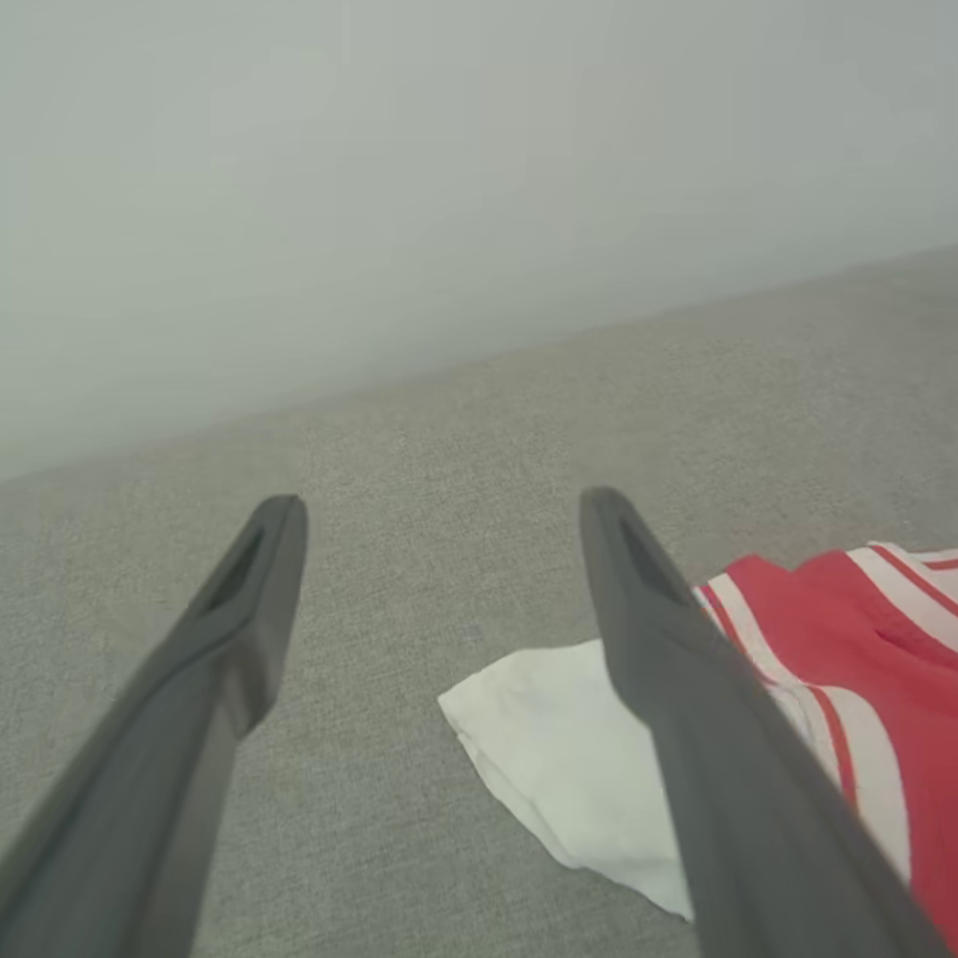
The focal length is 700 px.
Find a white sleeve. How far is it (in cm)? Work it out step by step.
Location: (554, 739)
Opposite edges: (509, 655), (636, 890)
Apparent size = √((636 − 509)² + (890 − 655)²) = 267 px
True size ≈ 8.5 cm
Distance from the camera = focal length × true size / apparent size = 700 × 8.5 / 267 = 22.3 cm
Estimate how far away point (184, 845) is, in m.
0.06
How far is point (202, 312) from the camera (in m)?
0.54
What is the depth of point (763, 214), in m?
0.63
